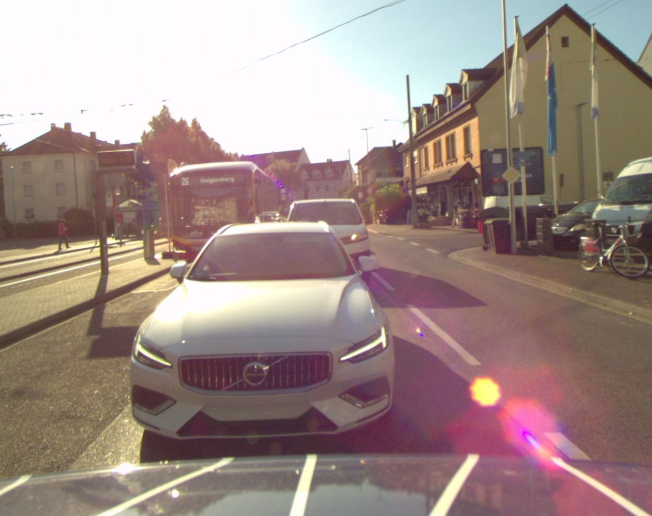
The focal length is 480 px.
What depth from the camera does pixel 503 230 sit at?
568 inches

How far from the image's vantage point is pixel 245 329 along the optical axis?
3.33 m

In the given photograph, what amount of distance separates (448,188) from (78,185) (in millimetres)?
45505

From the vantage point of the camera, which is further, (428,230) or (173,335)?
(428,230)

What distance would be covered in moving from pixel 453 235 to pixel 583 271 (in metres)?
15.1

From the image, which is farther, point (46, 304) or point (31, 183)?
point (31, 183)

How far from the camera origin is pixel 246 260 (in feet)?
15.3

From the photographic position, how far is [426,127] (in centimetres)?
3898

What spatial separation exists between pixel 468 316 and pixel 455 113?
26.9 m

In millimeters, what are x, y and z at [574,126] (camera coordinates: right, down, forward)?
(15058, -8026, 28847)

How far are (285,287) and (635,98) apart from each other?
32.2 metres

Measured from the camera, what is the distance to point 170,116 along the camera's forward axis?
55791 millimetres

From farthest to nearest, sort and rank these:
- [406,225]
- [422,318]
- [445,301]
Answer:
[406,225]
[445,301]
[422,318]

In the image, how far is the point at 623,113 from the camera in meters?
28.9

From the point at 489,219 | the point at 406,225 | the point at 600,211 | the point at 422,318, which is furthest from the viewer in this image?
the point at 406,225

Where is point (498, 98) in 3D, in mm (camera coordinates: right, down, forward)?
(10253, -9532, 28111)

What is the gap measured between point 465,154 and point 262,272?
2779cm

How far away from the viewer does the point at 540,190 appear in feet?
95.3

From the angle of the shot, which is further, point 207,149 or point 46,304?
point 207,149

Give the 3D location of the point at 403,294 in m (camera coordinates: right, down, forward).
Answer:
(1.50, 0.68, 9.53)

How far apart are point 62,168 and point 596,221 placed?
6075cm

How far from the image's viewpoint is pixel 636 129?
2910 cm

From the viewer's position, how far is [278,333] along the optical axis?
3251 mm
